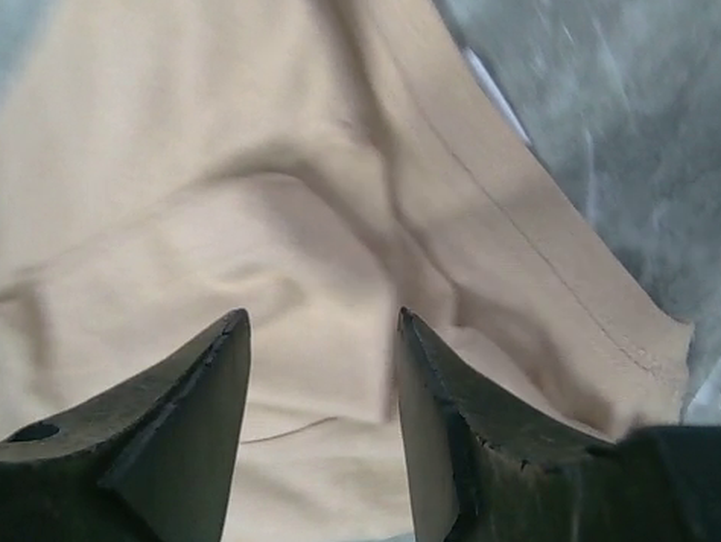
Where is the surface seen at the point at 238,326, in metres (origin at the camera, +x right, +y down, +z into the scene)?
(-0.028, 0.012, 0.135)

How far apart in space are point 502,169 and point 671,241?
0.165 ft

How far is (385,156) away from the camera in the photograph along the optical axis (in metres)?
0.19

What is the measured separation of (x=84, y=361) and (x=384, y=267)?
157mm

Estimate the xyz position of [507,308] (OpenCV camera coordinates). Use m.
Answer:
(0.046, 0.012, 0.191)

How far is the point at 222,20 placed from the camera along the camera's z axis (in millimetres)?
193

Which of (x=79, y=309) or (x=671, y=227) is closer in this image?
(x=671, y=227)

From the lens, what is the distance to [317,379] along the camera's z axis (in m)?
0.21

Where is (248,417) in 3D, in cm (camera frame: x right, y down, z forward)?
(-4.2, 5.5, 22.4)

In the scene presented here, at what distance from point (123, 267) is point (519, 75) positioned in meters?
0.17

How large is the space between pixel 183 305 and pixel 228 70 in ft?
0.31

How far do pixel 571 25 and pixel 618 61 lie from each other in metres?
0.02

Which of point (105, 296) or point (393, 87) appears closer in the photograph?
point (393, 87)

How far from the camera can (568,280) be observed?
0.18 meters

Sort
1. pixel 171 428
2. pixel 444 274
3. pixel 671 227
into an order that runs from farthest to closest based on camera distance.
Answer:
pixel 444 274, pixel 671 227, pixel 171 428

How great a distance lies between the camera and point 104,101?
0.22m

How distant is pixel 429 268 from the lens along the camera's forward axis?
0.20 meters

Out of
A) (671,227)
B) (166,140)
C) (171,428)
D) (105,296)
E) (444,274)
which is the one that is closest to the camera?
(171,428)

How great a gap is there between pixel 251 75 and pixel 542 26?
9.2cm

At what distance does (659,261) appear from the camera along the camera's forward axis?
171 mm

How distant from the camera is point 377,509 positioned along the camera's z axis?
21.2cm

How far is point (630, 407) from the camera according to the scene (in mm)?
186
